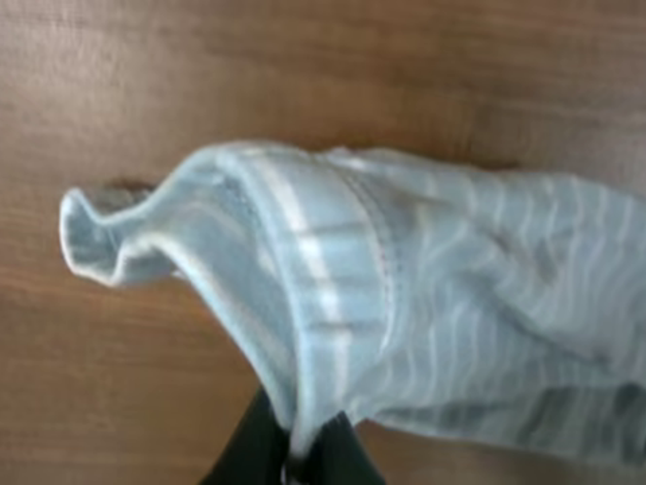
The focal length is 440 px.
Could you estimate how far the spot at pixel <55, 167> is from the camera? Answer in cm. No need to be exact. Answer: 15
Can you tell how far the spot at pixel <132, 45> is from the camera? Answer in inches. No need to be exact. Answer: 5
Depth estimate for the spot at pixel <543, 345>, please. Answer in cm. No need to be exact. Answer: 17
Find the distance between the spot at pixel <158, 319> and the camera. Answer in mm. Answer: 168
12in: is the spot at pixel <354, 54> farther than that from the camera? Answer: no
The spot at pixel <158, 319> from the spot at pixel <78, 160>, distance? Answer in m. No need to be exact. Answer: 0.07
